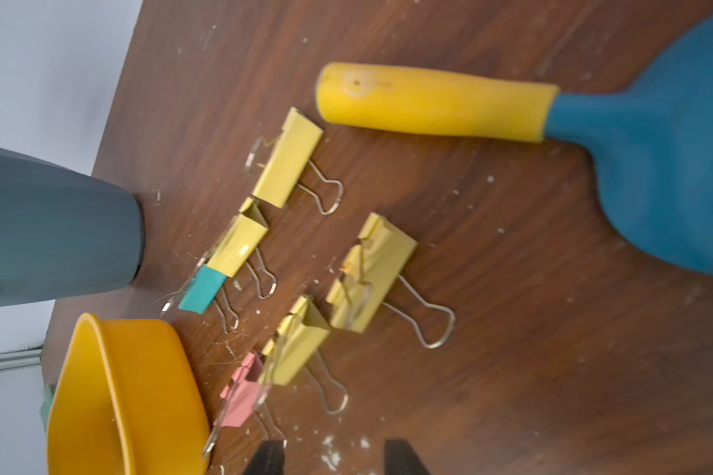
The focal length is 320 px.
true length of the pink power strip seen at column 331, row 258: not in the image
